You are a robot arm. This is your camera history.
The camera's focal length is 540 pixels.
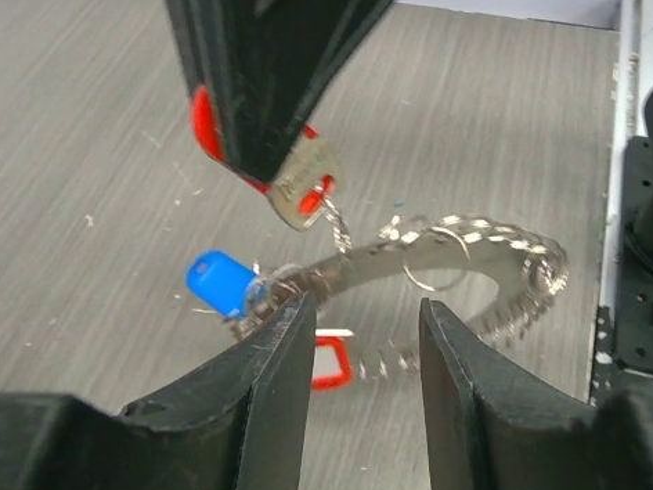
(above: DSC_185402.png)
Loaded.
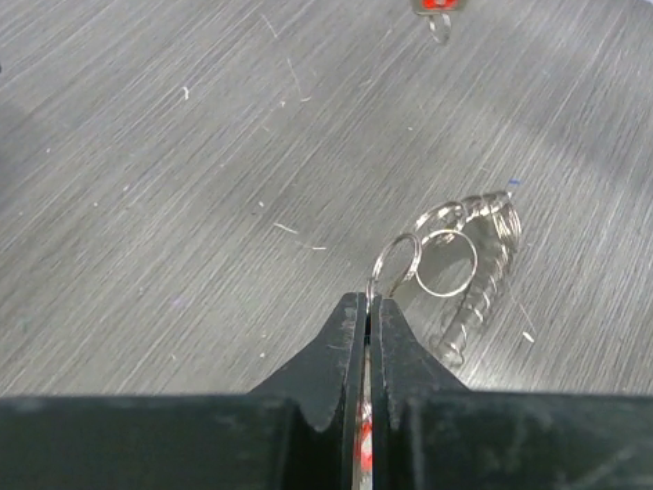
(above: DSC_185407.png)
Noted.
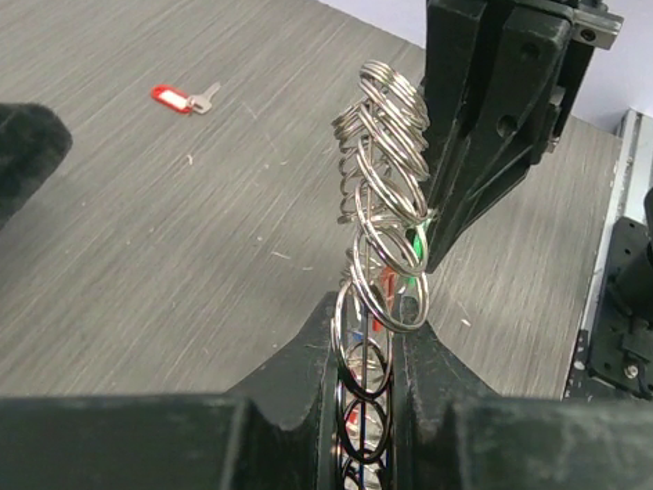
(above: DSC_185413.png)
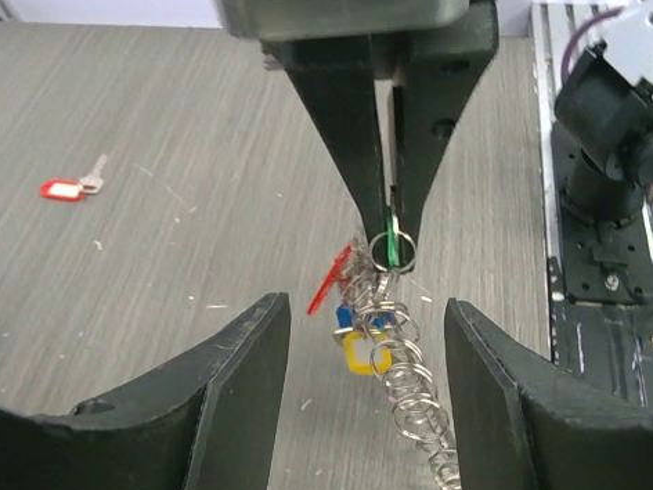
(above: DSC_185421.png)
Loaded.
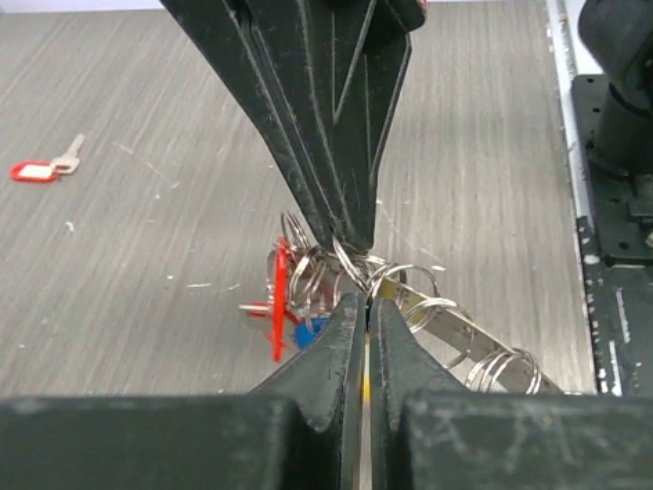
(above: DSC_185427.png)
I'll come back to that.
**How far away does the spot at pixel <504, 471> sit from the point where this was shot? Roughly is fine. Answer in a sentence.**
From the viewpoint of this photo, the spot at pixel <504, 471> is 3 centimetres away.

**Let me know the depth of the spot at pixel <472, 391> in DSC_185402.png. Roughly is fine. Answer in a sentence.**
The spot at pixel <472, 391> in DSC_185402.png lies at roughly 8 centimetres from the camera.

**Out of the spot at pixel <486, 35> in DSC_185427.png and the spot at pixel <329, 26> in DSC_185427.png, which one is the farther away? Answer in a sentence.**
When the spot at pixel <486, 35> in DSC_185427.png and the spot at pixel <329, 26> in DSC_185427.png are compared by camera distance, the farther is the spot at pixel <486, 35> in DSC_185427.png.

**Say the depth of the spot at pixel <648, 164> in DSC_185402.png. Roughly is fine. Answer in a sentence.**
The depth of the spot at pixel <648, 164> in DSC_185402.png is 40 centimetres.

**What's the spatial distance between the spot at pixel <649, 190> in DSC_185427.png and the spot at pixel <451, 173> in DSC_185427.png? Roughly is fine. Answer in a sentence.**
Going straight from the spot at pixel <649, 190> in DSC_185427.png to the spot at pixel <451, 173> in DSC_185427.png covers 14 centimetres.

